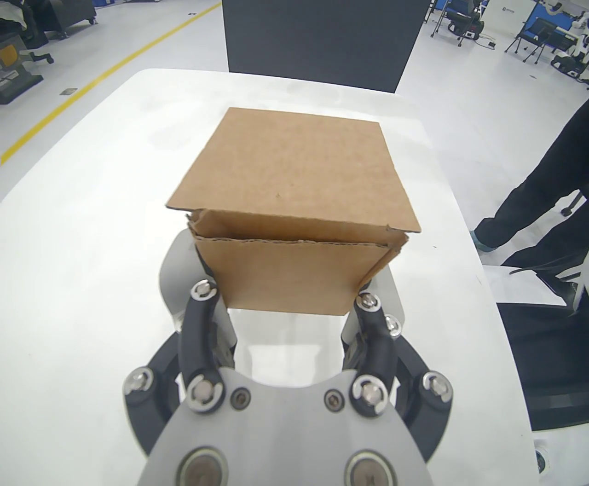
Of the pair the spot at pixel (388,47) and the spot at pixel (345,241), the one farther out is the spot at pixel (388,47).
Looking through the camera, the spot at pixel (130,14) is about 310.7 cm away.
Comparing the spot at pixel (164,43) with the spot at pixel (125,87), the object at greater depth is the spot at pixel (164,43).
The z-distance from the camera to the spot at pixel (157,128) is 34.1 cm.
The straight-line distance between the spot at pixel (345,241) and the spot at pixel (125,87) is 56.7 cm.
The distance between the lens and the spot at pixel (138,25) is 277.7 cm.
The 3D distance between the spot at pixel (157,128) and the spot at pixel (388,47) comes to 92.8 cm.
